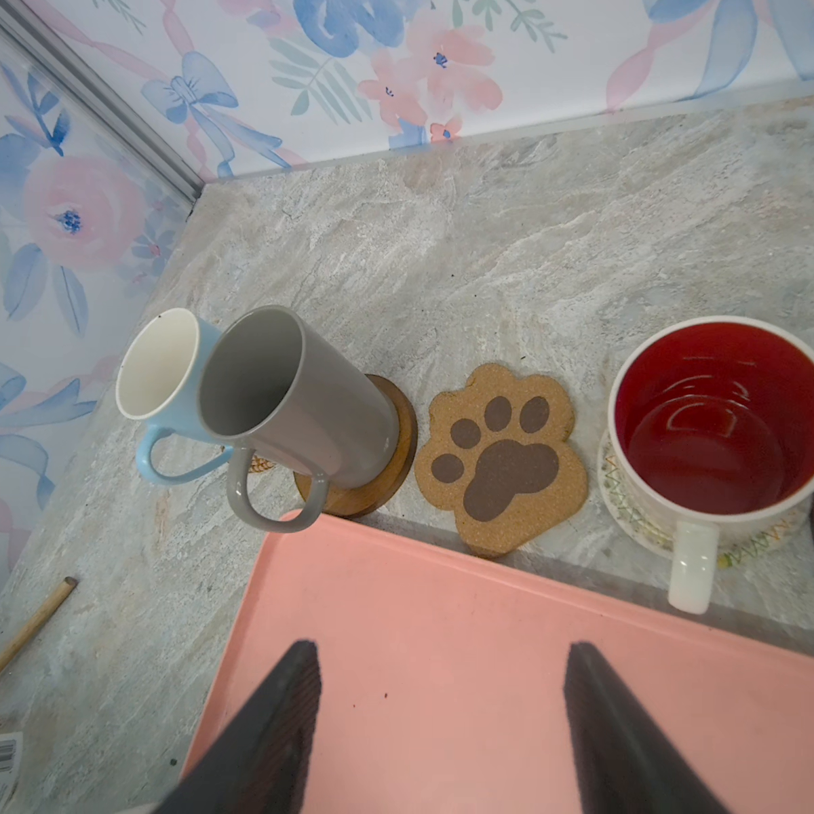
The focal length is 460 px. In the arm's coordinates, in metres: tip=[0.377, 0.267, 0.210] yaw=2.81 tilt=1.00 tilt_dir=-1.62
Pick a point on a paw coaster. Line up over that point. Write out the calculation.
Paw coaster: at (501, 458)
Where the gripper would land: (576, 659)
Gap right in the image: about -0.032 m
Gap up in the image: about 0.113 m
Image right, in the arm's axes = (cos(yaw), sin(yaw)) = (cos(2.81), sin(2.81)) = (-0.946, 0.326)
Image up, in the arm's axes = (-sin(yaw), cos(yaw)) = (-0.326, -0.946)
Move = gap right * image right + gap up * image up = -0.032 * (-0.946, 0.326) + 0.113 * (-0.326, -0.946) = (-0.007, -0.117) m
New position = tip + move = (0.377, 0.267) + (-0.007, -0.117) = (0.370, 0.150) m
Length of the move = sqrt((-0.007)^2 + (-0.117)^2) = 0.117 m
Lined up to begin with (within 0.02 m)? 0.117 >= 0.02, so no
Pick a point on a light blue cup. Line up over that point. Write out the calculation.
Light blue cup: at (162, 374)
Where the gripper would land: (576, 659)
Gap right in the image: about -0.284 m
Gap up in the image: about 0.194 m
Image right, in the arm's axes = (cos(yaw), sin(yaw)) = (cos(2.81), sin(2.81)) = (-0.946, 0.326)
Image up, in the arm's axes = (-sin(yaw), cos(yaw)) = (-0.326, -0.946)
Move = gap right * image right + gap up * image up = -0.284 * (-0.946, 0.326) + 0.194 * (-0.326, -0.946) = (0.205, -0.276) m
New position = tip + move = (0.377, 0.267) + (0.205, -0.276) = (0.582, -0.009) m
Length of the move = sqrt(0.205^2 + (-0.276)^2) = 0.344 m
Lined up to begin with (within 0.02 m)? 0.344 >= 0.02, so no
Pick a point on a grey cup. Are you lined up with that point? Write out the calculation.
Grey cup: at (296, 402)
Where the gripper would land: (576, 659)
Gap right in the image: about -0.113 m
Gap up in the image: about 0.117 m
Image right, in the arm's axes = (cos(yaw), sin(yaw)) = (cos(2.81), sin(2.81)) = (-0.946, 0.326)
Image up, in the arm's axes = (-sin(yaw), cos(yaw)) = (-0.326, -0.946)
Move = gap right * image right + gap up * image up = -0.113 * (-0.946, 0.326) + 0.117 * (-0.326, -0.946) = (0.069, -0.148) m
New position = tip + move = (0.377, 0.267) + (0.069, -0.148) = (0.446, 0.119) m
Length of the move = sqrt(0.069^2 + (-0.148)^2) = 0.163 m
Lined up (within 0.02 m)? 0.163 >= 0.02, so no
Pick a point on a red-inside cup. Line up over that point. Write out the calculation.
Red-inside cup: at (724, 422)
Where the gripper would land: (576, 659)
Gap right in the image: about 0.098 m
Gap up in the image: about 0.107 m
Image right, in the arm's axes = (cos(yaw), sin(yaw)) = (cos(2.81), sin(2.81)) = (-0.946, 0.326)
Image up, in the arm's axes = (-sin(yaw), cos(yaw)) = (-0.326, -0.946)
Move = gap right * image right + gap up * image up = 0.098 * (-0.946, 0.326) + 0.107 * (-0.326, -0.946) = (-0.128, -0.069) m
New position = tip + move = (0.377, 0.267) + (-0.128, -0.069) = (0.249, 0.198) m
Length of the move = sqrt((-0.128)^2 + (-0.069)^2) = 0.145 m
Lined up to begin with (within 0.02 m)? 0.145 >= 0.02, so no
